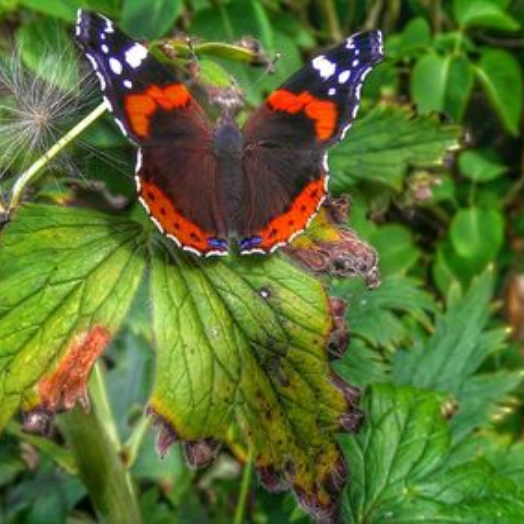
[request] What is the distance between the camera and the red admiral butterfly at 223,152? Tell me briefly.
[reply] The red admiral butterfly at 223,152 lies at roughly 11.1 in from the camera.
